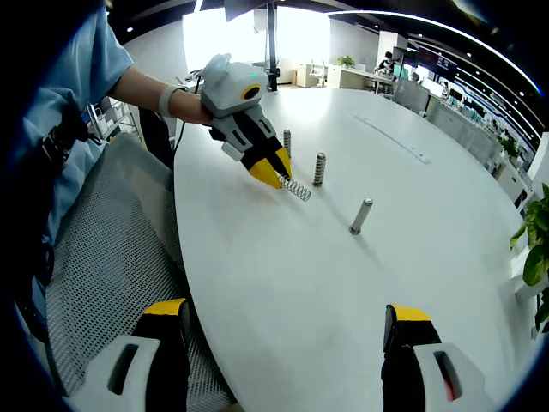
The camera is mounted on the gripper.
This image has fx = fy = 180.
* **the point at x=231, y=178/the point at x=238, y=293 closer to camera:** the point at x=238, y=293
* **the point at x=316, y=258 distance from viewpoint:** 217 millimeters
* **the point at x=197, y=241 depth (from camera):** 232 millimeters
